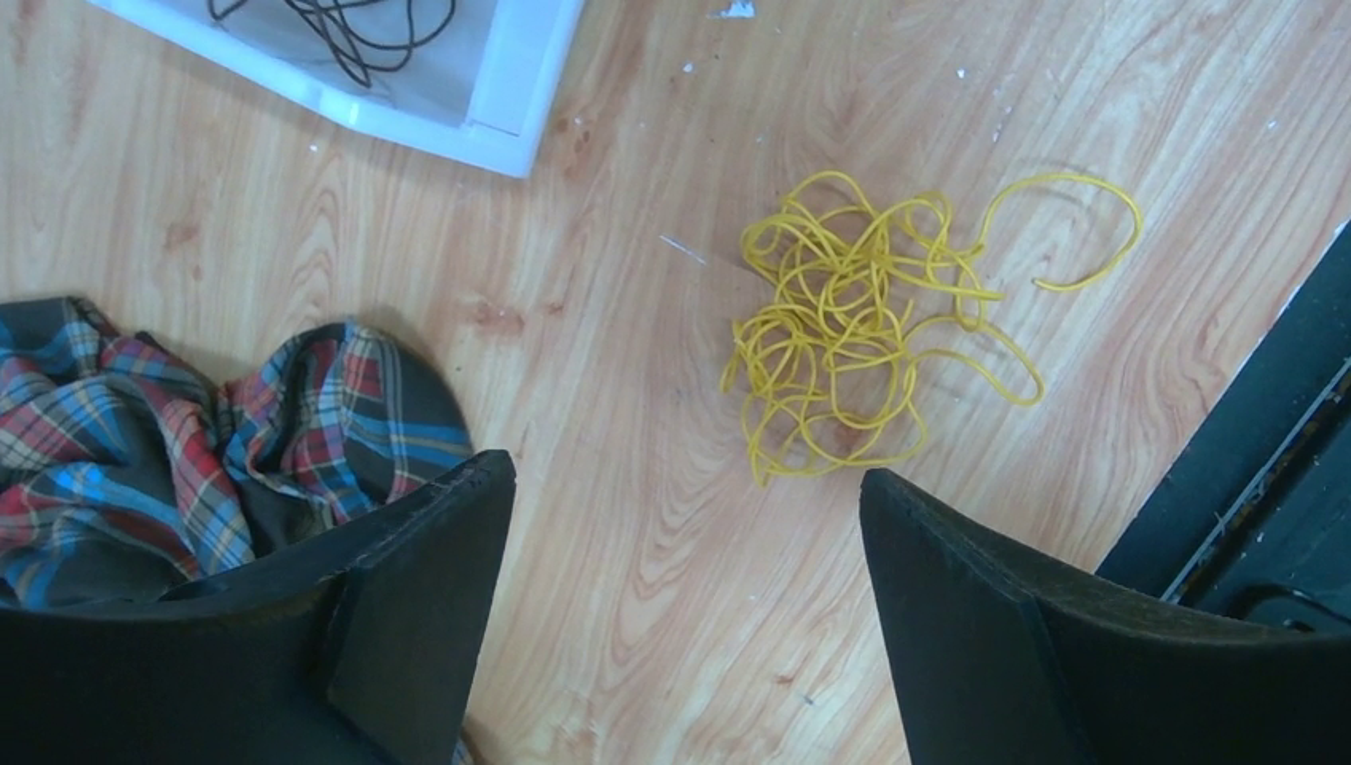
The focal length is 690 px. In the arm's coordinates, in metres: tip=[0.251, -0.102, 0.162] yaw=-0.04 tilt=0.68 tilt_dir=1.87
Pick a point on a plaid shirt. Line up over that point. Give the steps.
Plaid shirt: pixel (171, 474)
Going straight down, the gripper lands at: (784, 355)
Offset right in the picture ~ -0.283 m
Offset up in the picture ~ -0.065 m
Picture right, in the arm's axes = (cos(yaw), sin(yaw)) = (cos(-0.04), sin(-0.04)) = (0.999, -0.040)
Picture up, in the arm's axes = (-sin(yaw), cos(yaw)) = (0.040, 0.999)
Move = offset right * picture right + offset up * picture up = -0.283 * (0.999, -0.040) + (-0.065) * (0.040, 0.999) = (-0.285, -0.054) m
New position = tip + move = (0.251, -0.102) + (-0.285, -0.054) = (-0.034, -0.156) m
Distance to move = sqrt((-0.285)**2 + (-0.054)**2) = 0.290 m
Already lined up (within 0.02 m)? 0.290 >= 0.02, so no
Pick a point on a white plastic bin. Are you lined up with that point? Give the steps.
White plastic bin: pixel (462, 120)
Going straight down, the gripper lands at: (784, 355)
Offset right in the picture ~ -0.118 m
Offset up in the picture ~ 0.089 m
Picture right, in the arm's axes = (cos(yaw), sin(yaw)) = (cos(-0.04), sin(-0.04)) = (0.999, -0.040)
Picture up, in the arm's axes = (-sin(yaw), cos(yaw)) = (0.040, 0.999)
Move = offset right * picture right + offset up * picture up = -0.118 * (0.999, -0.040) + 0.089 * (0.040, 0.999) = (-0.114, 0.094) m
New position = tip + move = (0.251, -0.102) + (-0.114, 0.094) = (0.137, -0.008) m
Distance to move = sqrt((-0.114)**2 + 0.094**2) = 0.148 m
Lined up (within 0.02 m)? 0.148 >= 0.02, so no
